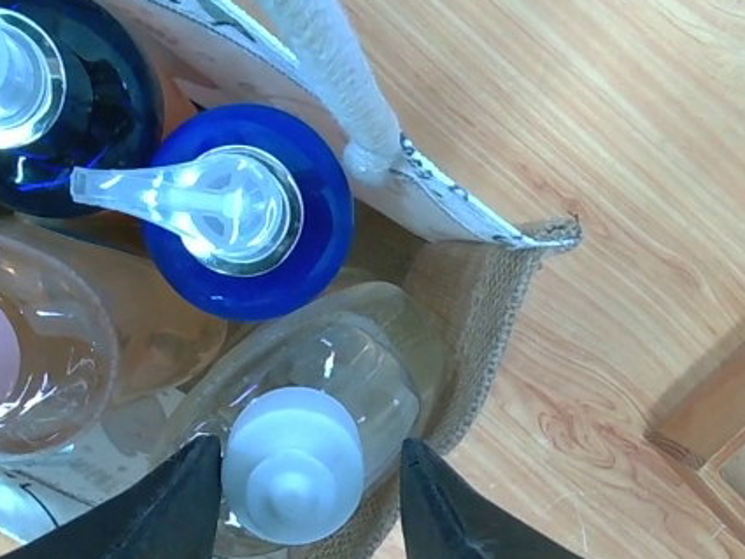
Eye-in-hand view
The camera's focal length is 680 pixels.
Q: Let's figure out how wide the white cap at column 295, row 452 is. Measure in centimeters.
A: 2.8 cm
